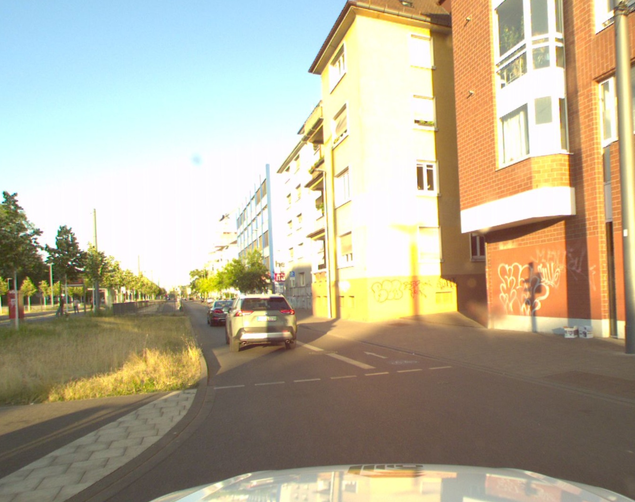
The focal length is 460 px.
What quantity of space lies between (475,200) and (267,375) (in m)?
9.18

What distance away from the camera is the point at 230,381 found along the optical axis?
27.6 ft

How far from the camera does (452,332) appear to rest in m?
14.3

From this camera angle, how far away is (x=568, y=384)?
6.57 metres

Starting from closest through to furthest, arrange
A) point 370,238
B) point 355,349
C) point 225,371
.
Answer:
point 225,371 → point 355,349 → point 370,238

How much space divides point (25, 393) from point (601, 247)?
12.6 meters

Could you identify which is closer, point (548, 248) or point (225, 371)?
point (225, 371)

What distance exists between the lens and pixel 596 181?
11.1m

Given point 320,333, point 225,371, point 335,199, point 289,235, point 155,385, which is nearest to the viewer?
point 155,385

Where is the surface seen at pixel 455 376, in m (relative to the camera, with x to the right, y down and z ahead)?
(2.44, 2.18, 7.70)

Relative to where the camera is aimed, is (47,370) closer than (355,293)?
Yes

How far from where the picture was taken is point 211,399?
7015 millimetres

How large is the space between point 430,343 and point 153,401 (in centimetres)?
785

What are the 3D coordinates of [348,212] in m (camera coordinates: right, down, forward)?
(1.80, -1.96, 24.46)

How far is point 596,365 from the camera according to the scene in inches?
300

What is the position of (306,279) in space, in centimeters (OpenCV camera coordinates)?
(-74, 263, 4316)

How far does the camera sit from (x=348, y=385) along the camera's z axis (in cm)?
760

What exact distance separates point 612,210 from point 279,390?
9235 millimetres

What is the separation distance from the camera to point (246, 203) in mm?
80042

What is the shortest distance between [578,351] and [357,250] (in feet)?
48.8

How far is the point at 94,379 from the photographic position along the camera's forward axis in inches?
335

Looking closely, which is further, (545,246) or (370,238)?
(370,238)

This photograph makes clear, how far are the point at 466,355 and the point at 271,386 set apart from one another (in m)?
4.74
